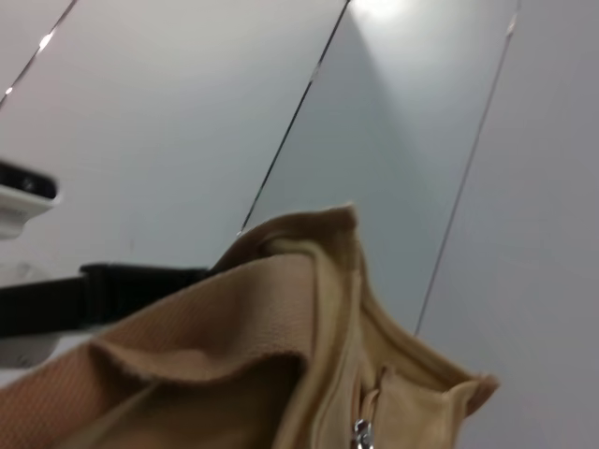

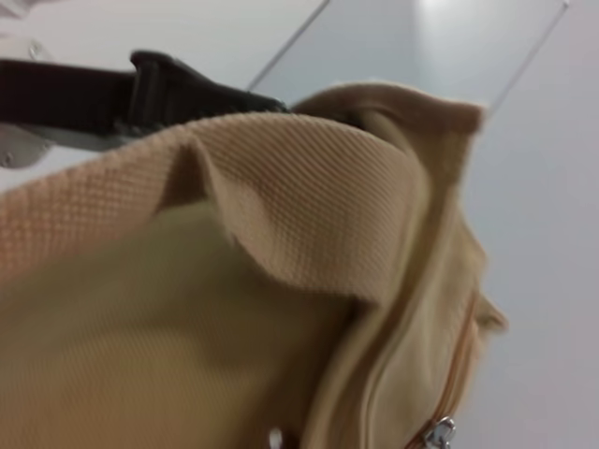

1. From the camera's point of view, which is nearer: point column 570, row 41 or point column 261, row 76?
Point column 570, row 41.
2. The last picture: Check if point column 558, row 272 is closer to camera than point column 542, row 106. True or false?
True.
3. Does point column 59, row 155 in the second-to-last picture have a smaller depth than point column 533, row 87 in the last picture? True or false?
False.
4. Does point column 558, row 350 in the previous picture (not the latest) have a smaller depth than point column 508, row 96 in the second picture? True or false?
True.
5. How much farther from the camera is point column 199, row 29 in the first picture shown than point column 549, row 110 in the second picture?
25.6cm.
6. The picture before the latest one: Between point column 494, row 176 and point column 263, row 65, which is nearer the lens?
Point column 494, row 176.
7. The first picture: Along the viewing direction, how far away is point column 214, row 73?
90.2cm.
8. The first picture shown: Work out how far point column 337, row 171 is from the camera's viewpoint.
83.5cm.
